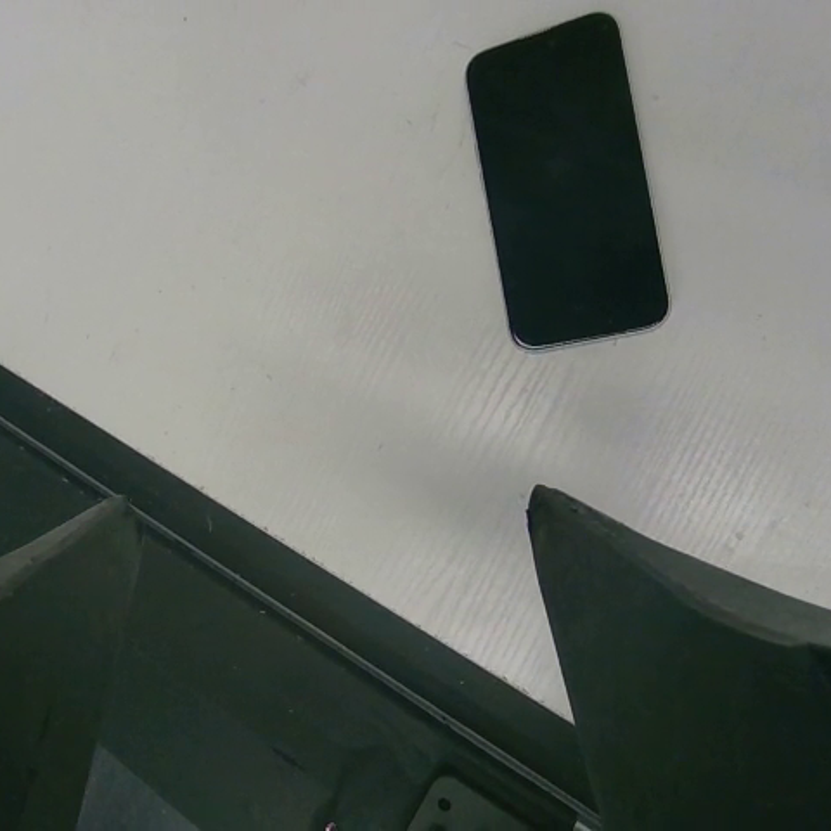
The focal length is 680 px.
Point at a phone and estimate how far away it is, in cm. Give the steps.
Position in the image: (566, 179)
Endpoints: (538, 34), (594, 339)
Size in the image = sqrt((594 - 538)^2 + (339 - 34)^2) = 310 px
True size ≈ 14.5 cm
Distance = focal length * true size / size in the image = 680 * 14.5 / 310 = 31.8 cm
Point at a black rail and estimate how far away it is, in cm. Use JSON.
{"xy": [44, 468], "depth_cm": 41.6}
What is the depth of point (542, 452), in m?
0.315
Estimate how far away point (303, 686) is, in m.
0.354
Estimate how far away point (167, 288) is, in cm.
38.8
